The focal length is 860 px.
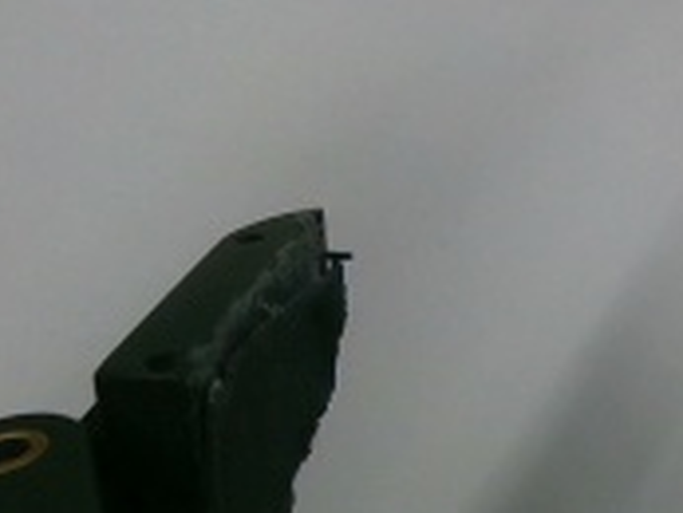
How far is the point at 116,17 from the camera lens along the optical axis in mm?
217

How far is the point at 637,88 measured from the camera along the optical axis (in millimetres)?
191

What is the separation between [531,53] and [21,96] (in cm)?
11.5

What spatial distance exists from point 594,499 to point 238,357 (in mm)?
101

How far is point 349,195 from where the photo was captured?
188mm

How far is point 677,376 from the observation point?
161 millimetres

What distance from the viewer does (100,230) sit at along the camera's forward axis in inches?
7.57

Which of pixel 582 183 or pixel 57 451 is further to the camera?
pixel 582 183

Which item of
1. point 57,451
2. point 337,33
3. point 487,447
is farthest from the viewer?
point 337,33

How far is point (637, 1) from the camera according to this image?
20.1 cm

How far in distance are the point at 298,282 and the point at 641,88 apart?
13.1 centimetres

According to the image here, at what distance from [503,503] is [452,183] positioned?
0.224ft

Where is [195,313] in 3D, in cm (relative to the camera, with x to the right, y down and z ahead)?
(-1.2, 0.5, 8.0)

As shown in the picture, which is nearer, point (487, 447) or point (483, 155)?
point (487, 447)

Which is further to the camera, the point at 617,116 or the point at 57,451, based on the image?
the point at 617,116

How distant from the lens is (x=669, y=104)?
18.8 cm

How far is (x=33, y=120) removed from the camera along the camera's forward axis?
207mm

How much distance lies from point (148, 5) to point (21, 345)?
0.086 m

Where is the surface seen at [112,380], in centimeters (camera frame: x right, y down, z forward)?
(-1.7, 1.0, 7.4)

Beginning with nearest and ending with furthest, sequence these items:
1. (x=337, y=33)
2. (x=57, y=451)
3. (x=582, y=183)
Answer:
(x=57, y=451), (x=582, y=183), (x=337, y=33)

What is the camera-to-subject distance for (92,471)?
71mm

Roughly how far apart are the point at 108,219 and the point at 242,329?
121 millimetres

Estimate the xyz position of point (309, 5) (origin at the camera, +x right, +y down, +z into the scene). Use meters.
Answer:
(-0.007, -0.061, 0.212)
